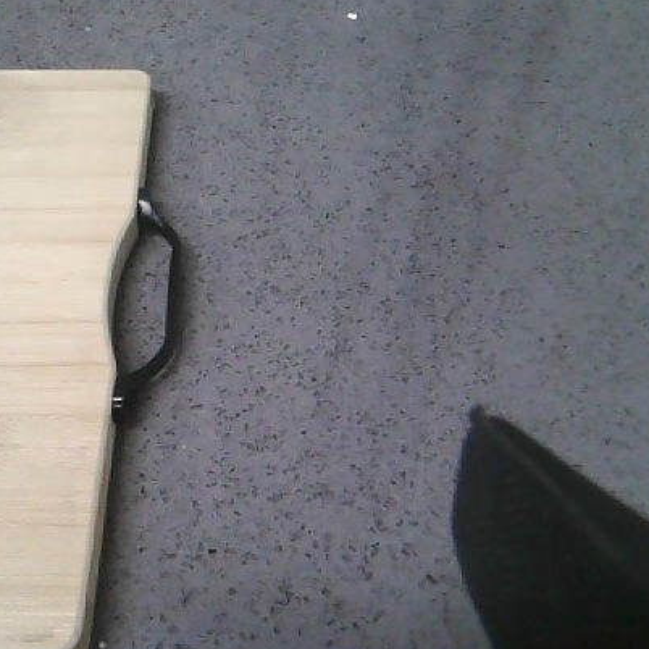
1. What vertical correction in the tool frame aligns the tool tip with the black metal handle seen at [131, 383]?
7.6 cm down
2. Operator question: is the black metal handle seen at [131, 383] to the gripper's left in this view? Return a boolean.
True
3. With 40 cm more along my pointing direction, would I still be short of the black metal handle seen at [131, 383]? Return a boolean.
False
